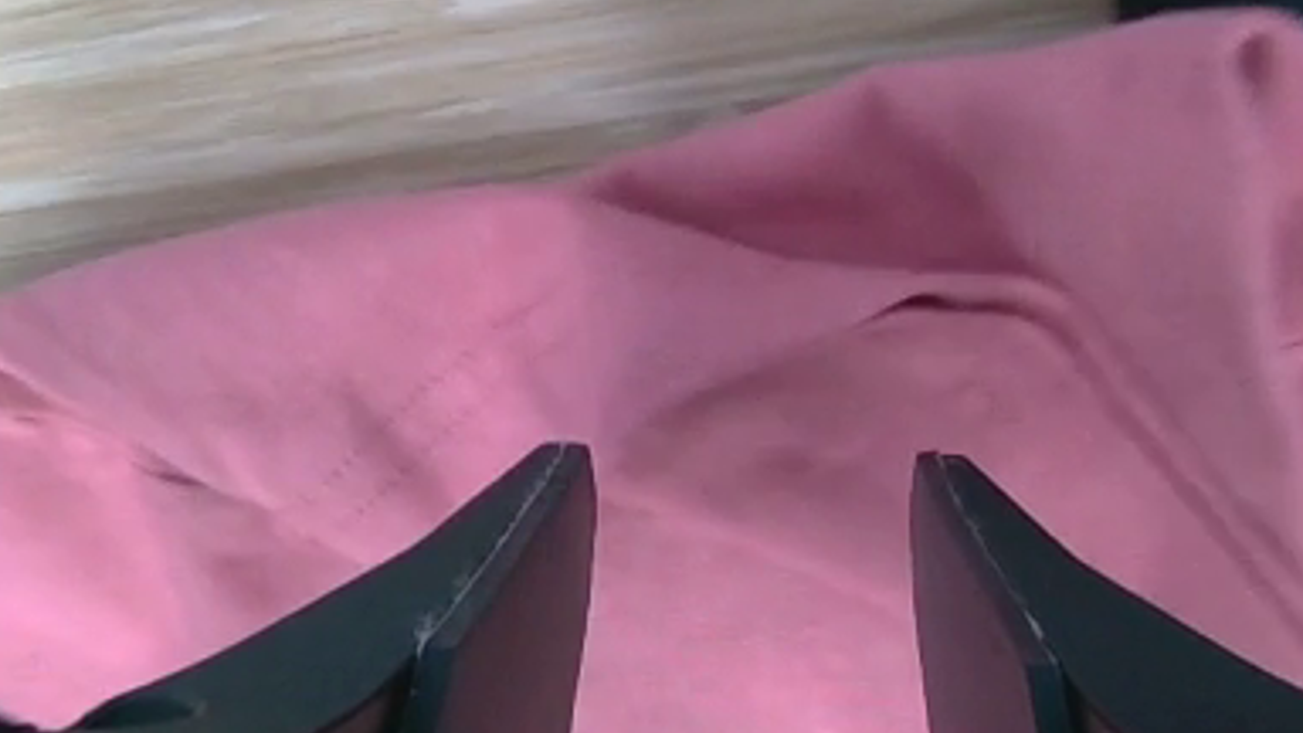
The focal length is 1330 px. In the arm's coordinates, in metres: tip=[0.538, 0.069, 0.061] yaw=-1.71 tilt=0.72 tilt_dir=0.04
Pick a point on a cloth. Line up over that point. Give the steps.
Cloth: at (1182, 269)
Where the gripper would land: (775, 425)
Gap right in the image ≈ 0.046 m
Gap up in the image ≈ 0.025 m
Image right, in the arm's axes = (cos(yaw), sin(yaw)) = (cos(-1.71), sin(-1.71)) = (-0.139, -0.990)
Image up, in the arm's axes = (-sin(yaw), cos(yaw)) = (0.990, -0.139)
Move = gap right × image right + gap up × image up = 0.046 × (-0.139, -0.990) + 0.025 × (0.990, -0.139) = (0.018, -0.049) m
Goal = tip + move = (0.538, 0.069) + (0.018, -0.049) = (0.556, 0.020) m
Length of the move = √(0.018² + (-0.049)²) = 0.052 m
Lined up already (within 0.02 m)? 0.052 ≥ 0.02, so no
